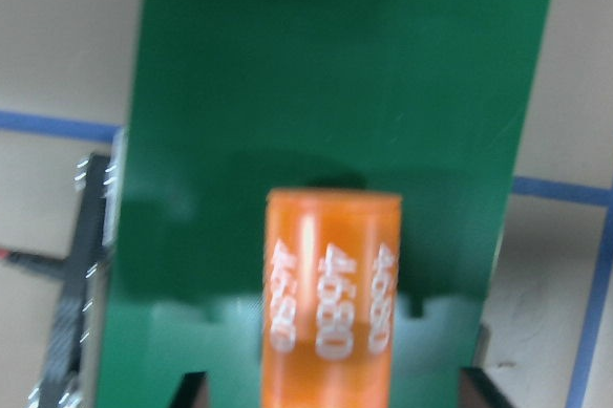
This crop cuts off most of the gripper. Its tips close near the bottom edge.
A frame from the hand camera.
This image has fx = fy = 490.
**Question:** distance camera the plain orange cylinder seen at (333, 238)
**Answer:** 15.3 cm

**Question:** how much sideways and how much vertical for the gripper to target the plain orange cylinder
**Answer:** 0.0 cm to the right, then 5.0 cm up

